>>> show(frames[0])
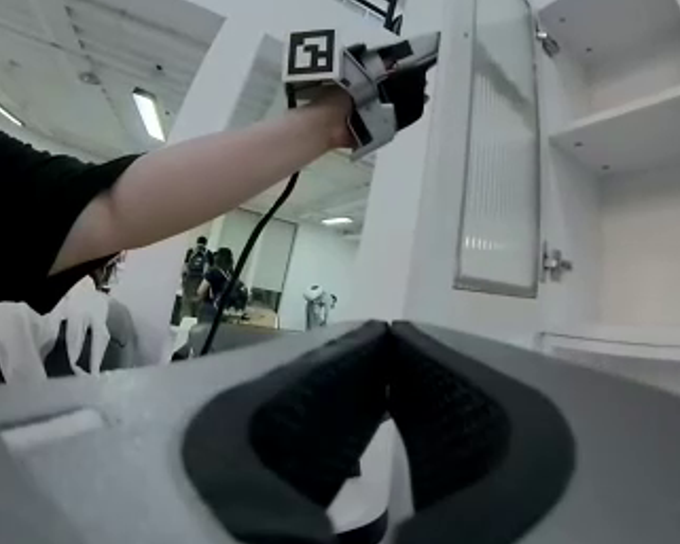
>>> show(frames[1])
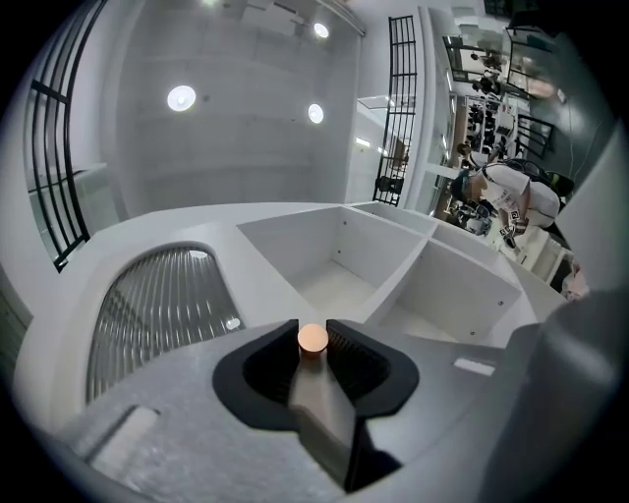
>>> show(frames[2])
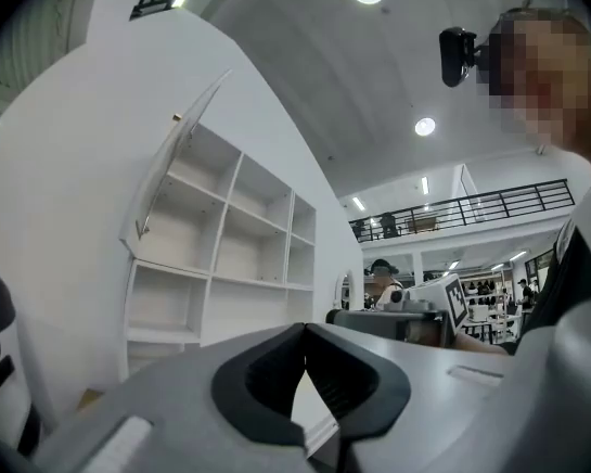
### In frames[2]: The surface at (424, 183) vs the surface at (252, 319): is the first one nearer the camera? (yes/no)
No

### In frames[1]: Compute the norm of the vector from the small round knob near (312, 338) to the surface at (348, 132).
It's about 6.1 metres.

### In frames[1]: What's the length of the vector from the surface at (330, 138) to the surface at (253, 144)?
That's roughly 2.7 metres.

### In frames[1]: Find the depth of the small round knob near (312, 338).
It's about 0.1 metres away.

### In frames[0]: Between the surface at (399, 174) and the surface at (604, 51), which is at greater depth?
The surface at (399, 174) is more distant.

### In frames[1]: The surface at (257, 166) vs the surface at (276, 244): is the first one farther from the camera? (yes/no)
Yes

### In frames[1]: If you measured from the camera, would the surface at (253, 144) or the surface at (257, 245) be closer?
The surface at (257, 245).

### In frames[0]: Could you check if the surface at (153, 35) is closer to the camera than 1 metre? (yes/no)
No

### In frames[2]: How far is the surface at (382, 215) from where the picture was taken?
About 5.0 metres.

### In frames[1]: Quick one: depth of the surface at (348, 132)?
Roughly 4.4 metres.

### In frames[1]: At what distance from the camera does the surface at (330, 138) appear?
Depth: 4.5 metres.

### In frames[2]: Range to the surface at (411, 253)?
The depth is 3.8 metres.

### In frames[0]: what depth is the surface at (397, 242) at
It's about 1.3 metres away.

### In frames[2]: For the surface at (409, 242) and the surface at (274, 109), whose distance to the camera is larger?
That's the surface at (409, 242).

